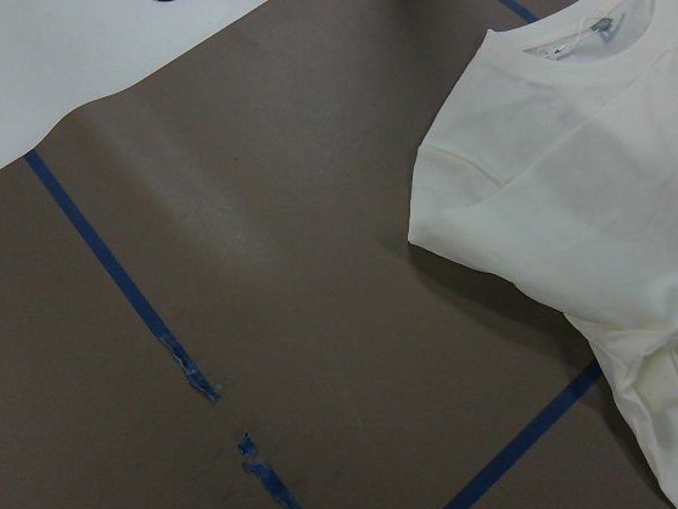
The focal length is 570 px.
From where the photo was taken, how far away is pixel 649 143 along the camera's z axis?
1.400ft

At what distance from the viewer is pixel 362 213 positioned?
416 mm

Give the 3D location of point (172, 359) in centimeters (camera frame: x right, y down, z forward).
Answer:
(-11.1, 7.0, 37.6)

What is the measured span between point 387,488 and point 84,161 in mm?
328

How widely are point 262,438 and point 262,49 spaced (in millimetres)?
318

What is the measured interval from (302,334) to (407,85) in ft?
0.731

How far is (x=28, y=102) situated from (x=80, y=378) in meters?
0.371

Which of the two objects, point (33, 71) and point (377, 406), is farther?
point (33, 71)

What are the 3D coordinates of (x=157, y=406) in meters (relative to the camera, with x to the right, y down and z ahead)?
(-0.116, 0.097, 0.365)

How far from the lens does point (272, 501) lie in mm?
340

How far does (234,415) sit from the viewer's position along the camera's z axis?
360 mm

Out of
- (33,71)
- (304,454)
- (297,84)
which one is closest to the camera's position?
(304,454)

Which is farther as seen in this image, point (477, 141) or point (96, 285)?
point (477, 141)

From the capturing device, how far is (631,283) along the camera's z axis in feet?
1.237

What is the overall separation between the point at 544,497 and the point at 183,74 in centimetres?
41.1

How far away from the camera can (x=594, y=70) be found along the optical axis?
459 mm

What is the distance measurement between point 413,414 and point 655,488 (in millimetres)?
147

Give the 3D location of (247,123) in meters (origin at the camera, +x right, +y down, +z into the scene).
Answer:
(-0.073, -0.105, 0.452)

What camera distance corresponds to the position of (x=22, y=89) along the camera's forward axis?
0.609 metres

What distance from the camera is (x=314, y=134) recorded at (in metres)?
0.446

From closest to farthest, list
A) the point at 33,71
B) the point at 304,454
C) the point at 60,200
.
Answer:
the point at 304,454 → the point at 60,200 → the point at 33,71

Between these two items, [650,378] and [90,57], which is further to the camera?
[90,57]

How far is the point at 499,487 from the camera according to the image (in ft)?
1.109
